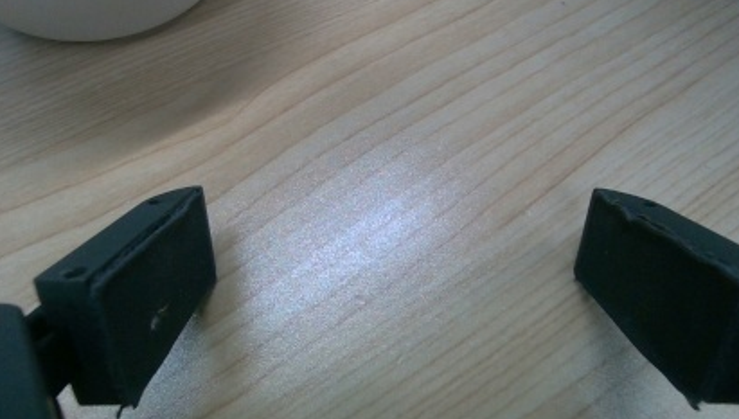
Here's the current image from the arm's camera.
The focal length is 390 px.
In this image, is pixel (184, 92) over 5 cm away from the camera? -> yes
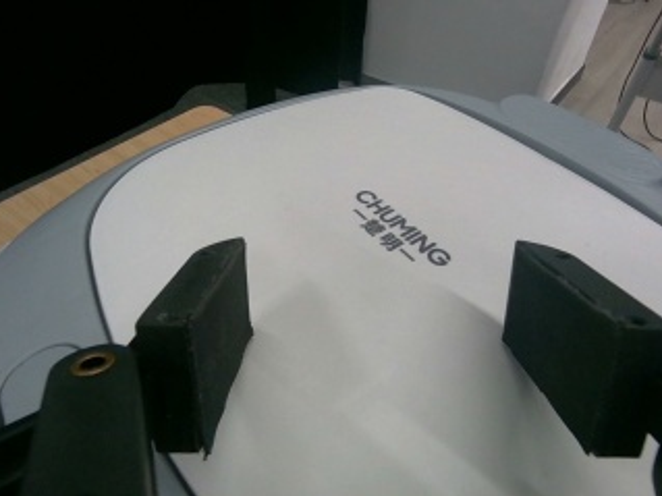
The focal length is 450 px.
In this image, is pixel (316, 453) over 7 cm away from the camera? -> yes
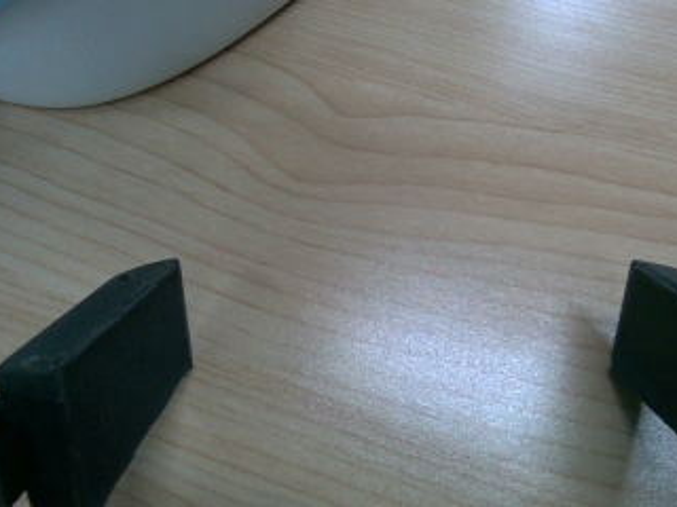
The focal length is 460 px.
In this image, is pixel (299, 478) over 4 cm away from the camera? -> yes
